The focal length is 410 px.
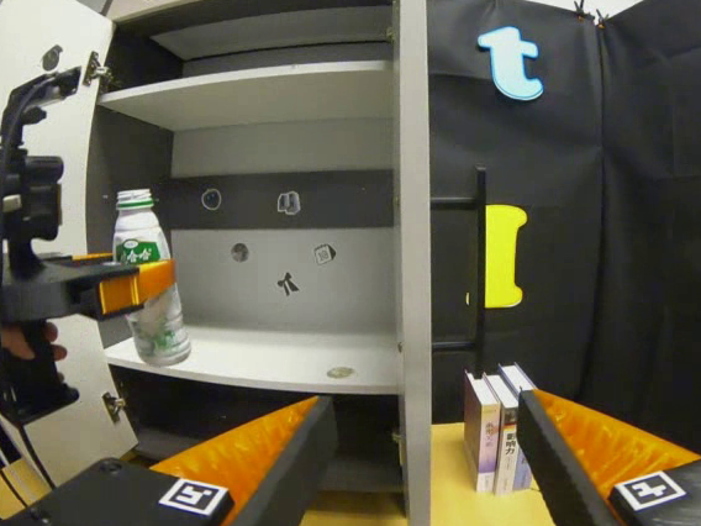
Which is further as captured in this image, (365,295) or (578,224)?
(578,224)

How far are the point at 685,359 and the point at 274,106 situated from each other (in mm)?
1141

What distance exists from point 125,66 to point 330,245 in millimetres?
550

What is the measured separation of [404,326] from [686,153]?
0.992 m

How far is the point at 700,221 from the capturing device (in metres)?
0.668

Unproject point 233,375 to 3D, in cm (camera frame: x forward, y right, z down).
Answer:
(52.7, -16.9, 18.2)

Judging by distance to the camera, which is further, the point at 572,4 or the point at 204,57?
the point at 572,4

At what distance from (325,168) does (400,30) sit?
572mm

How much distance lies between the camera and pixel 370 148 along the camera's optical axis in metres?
0.732

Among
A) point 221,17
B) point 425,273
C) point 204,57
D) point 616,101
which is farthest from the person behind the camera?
point 616,101

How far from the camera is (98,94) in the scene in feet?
1.600

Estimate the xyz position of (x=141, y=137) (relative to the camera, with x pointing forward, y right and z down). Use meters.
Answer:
(0.642, -0.408, -0.250)

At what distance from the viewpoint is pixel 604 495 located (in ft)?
0.217

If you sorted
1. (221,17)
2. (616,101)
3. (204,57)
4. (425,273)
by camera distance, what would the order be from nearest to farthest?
(425,273), (221,17), (204,57), (616,101)

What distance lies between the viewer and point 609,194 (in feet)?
3.282

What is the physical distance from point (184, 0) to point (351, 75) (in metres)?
0.320

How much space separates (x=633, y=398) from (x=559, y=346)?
314 mm

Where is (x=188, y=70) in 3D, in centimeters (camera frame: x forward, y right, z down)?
(72.1, -37.6, -45.4)

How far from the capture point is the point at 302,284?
784mm

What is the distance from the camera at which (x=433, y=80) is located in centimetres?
97.7

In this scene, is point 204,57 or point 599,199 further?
point 599,199

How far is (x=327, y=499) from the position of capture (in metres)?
0.624

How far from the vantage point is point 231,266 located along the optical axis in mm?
789
